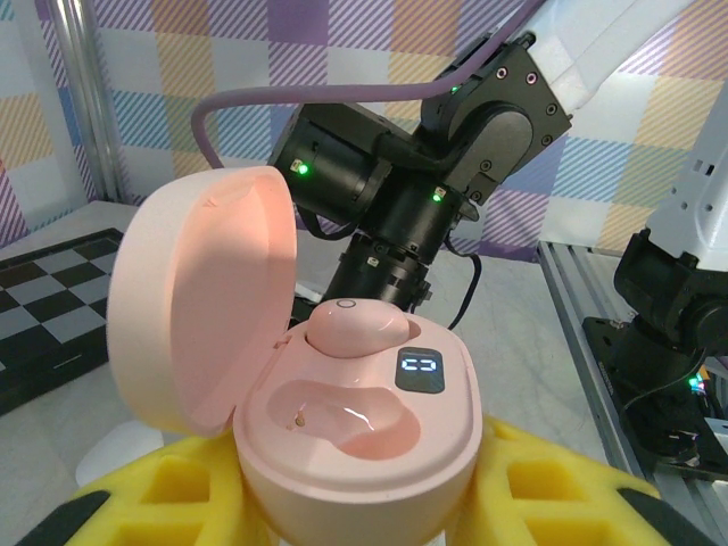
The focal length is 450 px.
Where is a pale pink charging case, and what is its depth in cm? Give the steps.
Pixel: (355, 460)
Edges: (132, 223), (447, 515)
Span in pixels = √((447 − 132)² + (515 − 223)²) = 430 px
True span ≈ 5.8 cm
Depth = focal length × true span / span in pixels = 450 × 5.8 / 430 = 6.1 cm
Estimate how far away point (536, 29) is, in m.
0.233
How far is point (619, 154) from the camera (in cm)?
62.8
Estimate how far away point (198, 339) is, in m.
0.070
